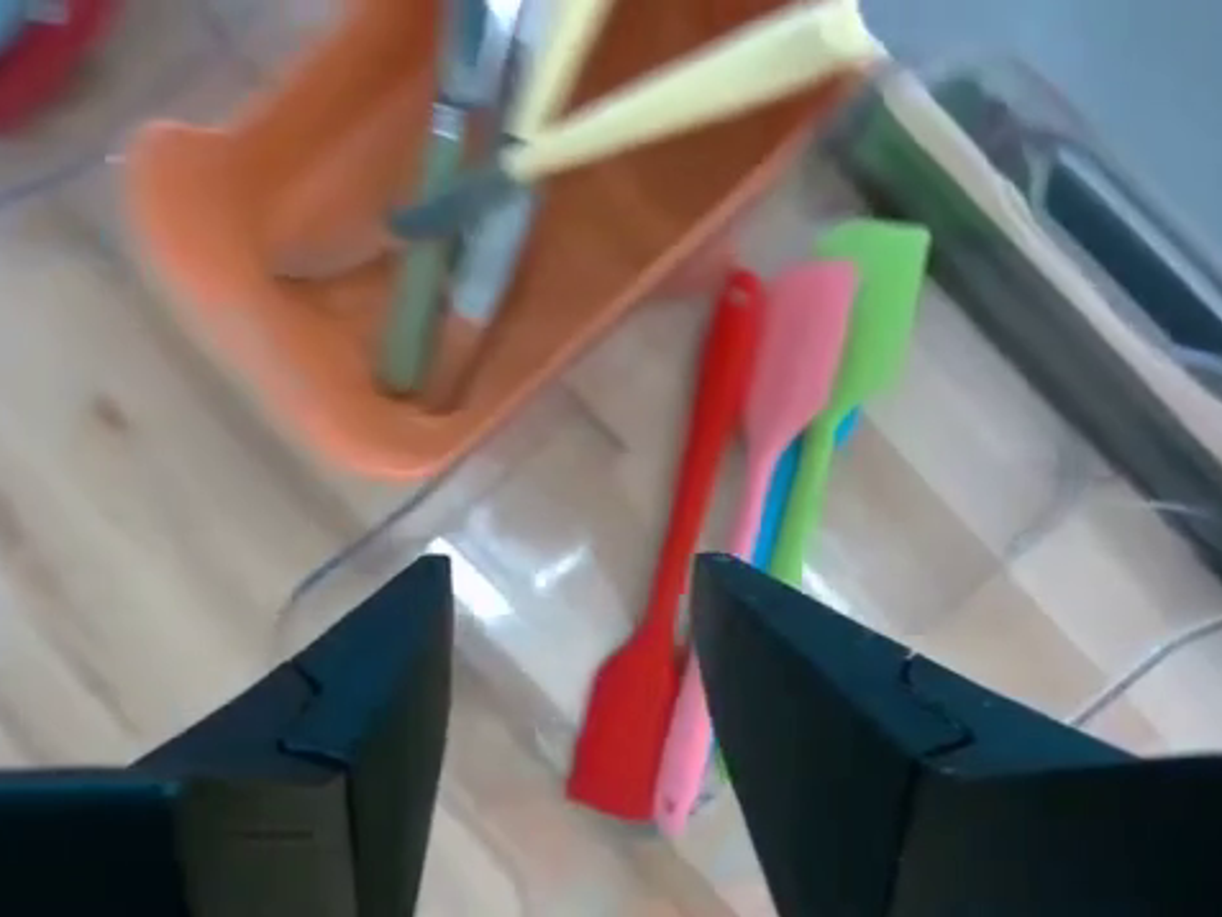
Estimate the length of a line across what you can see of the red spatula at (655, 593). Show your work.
Actual size ≈ 20.6 cm
Edges: (606, 811), (727, 277)
Apparent size = √((727 - 606)² + (811 - 277)²) = 548 px
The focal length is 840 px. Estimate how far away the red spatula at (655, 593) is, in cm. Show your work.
Depth = focal length · actual size / apparent size = 840 · 20.6 / 548 = 31.6 cm
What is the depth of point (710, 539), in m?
0.315
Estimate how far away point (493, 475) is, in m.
0.326
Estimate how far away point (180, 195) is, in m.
0.262
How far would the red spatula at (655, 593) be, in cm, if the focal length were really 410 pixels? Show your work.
Depth = focal length · actual size / apparent size = 410 · 20.6 / 548 = 15.4 cm
